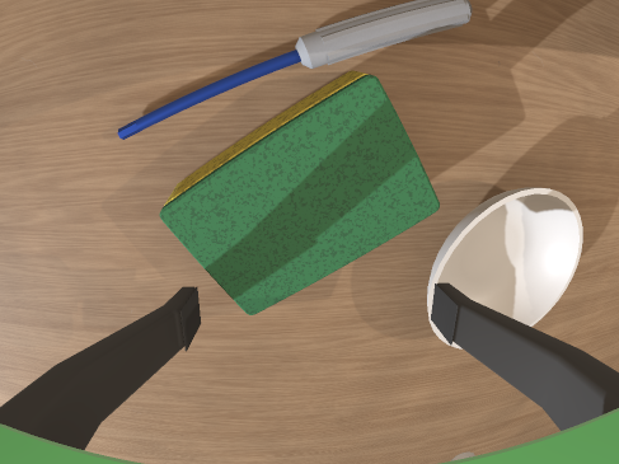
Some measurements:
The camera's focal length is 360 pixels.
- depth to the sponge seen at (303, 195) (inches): 5.3
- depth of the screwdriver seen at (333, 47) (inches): 4.9
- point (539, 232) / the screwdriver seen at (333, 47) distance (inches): 6.2
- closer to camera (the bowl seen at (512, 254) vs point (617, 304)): bowl seen at (512, 254)
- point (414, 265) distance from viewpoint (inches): 7.7
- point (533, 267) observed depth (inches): 7.8
